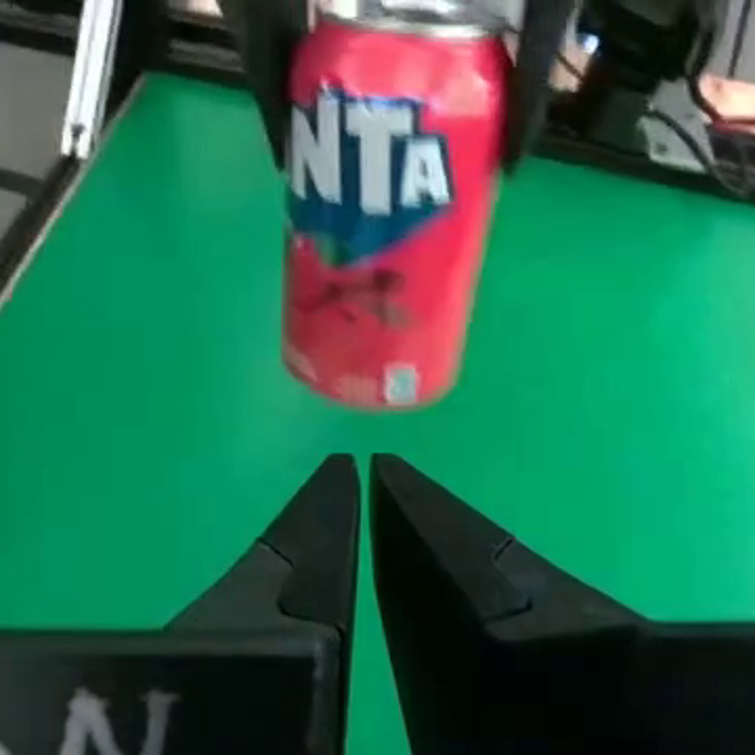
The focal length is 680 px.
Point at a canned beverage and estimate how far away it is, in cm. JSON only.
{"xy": [401, 66], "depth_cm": 17.0}
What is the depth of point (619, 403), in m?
0.40
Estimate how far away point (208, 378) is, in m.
0.38
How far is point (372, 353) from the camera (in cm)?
21.9
